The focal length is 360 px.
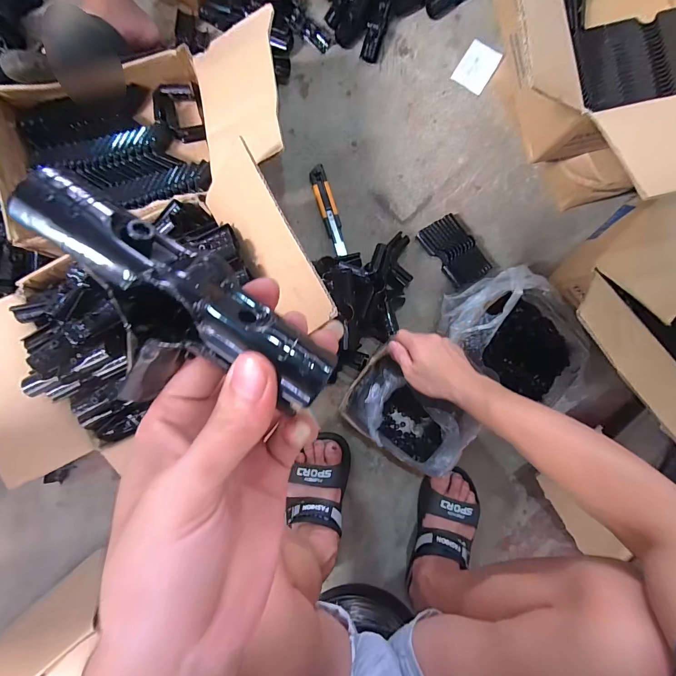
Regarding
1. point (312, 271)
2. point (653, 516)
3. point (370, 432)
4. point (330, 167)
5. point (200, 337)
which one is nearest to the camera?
point (200, 337)

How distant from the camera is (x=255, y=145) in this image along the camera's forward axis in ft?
1.591

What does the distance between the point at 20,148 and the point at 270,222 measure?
0.507 meters

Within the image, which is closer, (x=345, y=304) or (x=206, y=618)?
(x=206, y=618)

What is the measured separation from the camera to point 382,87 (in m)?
0.707

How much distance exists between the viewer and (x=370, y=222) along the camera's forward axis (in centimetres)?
68.8

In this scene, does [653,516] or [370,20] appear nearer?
[653,516]

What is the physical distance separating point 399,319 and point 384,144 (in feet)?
1.141

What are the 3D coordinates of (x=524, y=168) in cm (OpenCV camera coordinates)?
(36.7, -33.2, 69.9)

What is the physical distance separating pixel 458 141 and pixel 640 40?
283 mm

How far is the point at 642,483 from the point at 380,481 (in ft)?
1.417

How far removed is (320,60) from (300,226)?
33.3 cm

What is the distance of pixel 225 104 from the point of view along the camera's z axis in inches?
20.83

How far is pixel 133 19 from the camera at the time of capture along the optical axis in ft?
2.058

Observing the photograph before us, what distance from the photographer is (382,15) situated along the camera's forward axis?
685 millimetres

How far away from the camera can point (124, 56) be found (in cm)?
61.5

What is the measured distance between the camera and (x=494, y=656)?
0.341 m

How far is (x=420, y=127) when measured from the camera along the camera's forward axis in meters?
0.704

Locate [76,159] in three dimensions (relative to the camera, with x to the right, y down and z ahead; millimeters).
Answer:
(-446, -304, 605)

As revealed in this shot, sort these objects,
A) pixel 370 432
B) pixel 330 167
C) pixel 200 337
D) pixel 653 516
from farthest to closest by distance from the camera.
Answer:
pixel 330 167 → pixel 370 432 → pixel 653 516 → pixel 200 337

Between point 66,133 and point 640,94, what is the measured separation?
92.3 centimetres

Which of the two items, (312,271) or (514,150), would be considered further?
(514,150)

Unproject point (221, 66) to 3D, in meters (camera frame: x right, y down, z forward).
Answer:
(-0.180, -0.419, 0.549)
